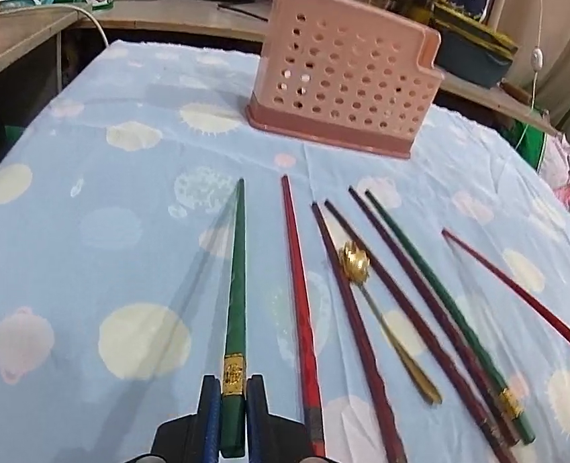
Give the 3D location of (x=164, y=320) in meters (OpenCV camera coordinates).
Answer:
(-0.062, 0.046, 0.205)

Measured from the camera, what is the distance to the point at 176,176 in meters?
0.301

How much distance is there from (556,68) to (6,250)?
63.52 inches

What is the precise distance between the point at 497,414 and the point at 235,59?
0.537 meters

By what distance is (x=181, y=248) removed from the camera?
0.812 feet

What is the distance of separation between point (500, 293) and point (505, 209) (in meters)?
0.157

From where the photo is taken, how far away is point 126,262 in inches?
8.95

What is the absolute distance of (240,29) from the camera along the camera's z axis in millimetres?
676

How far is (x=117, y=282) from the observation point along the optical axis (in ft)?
0.705

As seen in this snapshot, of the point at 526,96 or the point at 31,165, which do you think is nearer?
the point at 31,165

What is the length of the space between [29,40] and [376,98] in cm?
41.6

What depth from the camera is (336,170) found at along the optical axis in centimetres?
36.9

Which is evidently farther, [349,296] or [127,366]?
[349,296]

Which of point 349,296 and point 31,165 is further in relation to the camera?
point 31,165

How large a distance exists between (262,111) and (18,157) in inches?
8.94

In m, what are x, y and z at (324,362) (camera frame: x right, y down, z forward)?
(0.022, 0.069, 0.212)

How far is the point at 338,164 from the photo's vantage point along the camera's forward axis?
1.241 feet

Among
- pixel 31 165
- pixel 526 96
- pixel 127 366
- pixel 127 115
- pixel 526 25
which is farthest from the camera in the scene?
pixel 526 25

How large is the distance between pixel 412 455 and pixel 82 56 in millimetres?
866

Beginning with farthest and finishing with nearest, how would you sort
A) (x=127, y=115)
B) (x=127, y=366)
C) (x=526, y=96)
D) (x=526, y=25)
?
1. (x=526, y=25)
2. (x=526, y=96)
3. (x=127, y=115)
4. (x=127, y=366)

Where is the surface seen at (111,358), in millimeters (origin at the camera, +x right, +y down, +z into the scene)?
(-83, 60, 178)

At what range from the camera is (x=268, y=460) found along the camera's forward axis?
0.073 meters

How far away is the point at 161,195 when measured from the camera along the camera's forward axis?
0.281m
